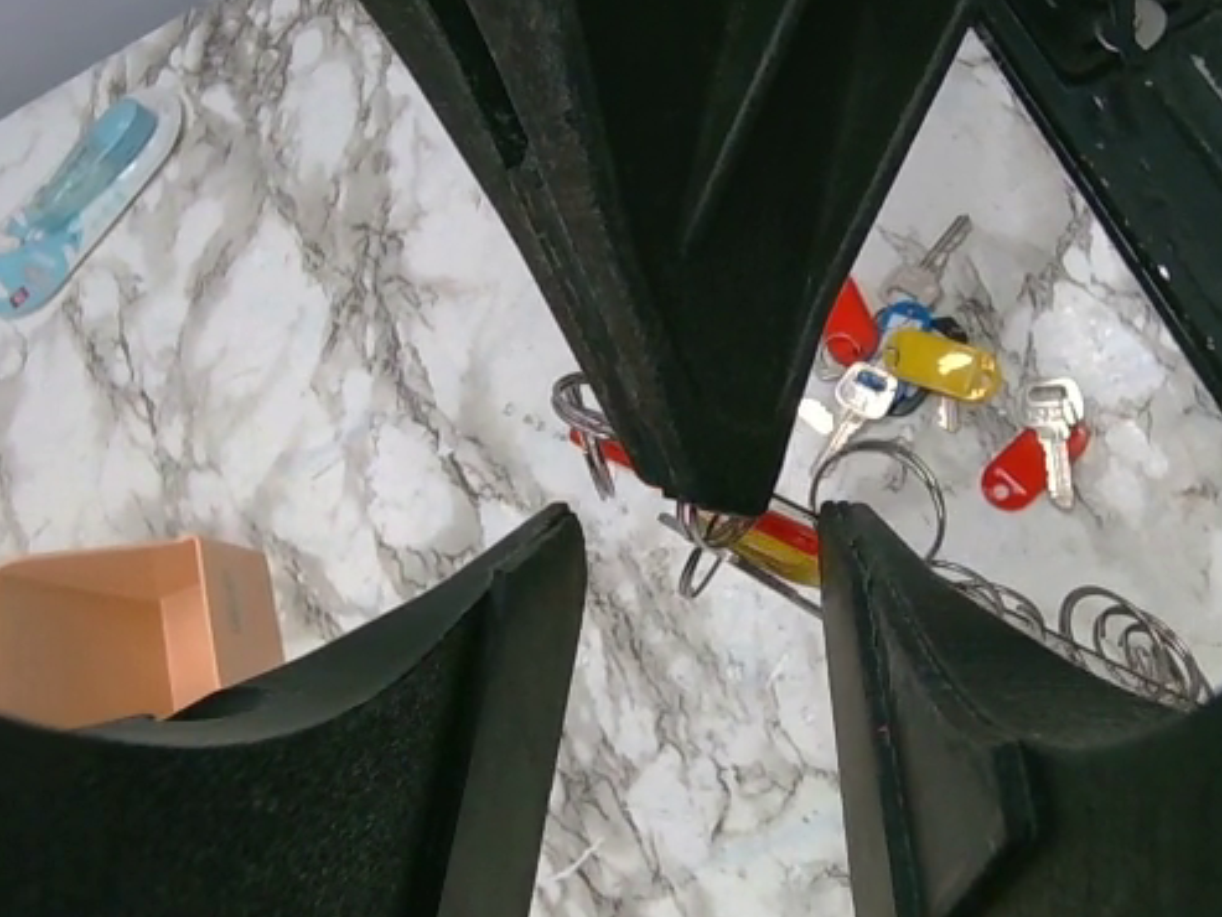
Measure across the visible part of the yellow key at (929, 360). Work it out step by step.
Physical size ~ 4.9 cm
Edges: (886, 344), (1000, 386)
Size in the image = sqrt((1000 - 886)**2 + (386 - 344)**2) = 121 px
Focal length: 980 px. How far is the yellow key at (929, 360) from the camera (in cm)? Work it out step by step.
Depth = focal length * physical size / size in the image = 980 * 4.9 / 121 = 39.7 cm
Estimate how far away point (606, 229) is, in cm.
10.4
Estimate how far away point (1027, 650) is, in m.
0.088
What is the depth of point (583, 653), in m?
0.409
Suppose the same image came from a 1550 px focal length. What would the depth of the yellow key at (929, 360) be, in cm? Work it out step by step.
Depth = focal length * physical size / size in the image = 1550 * 4.9 / 121 = 62.8 cm
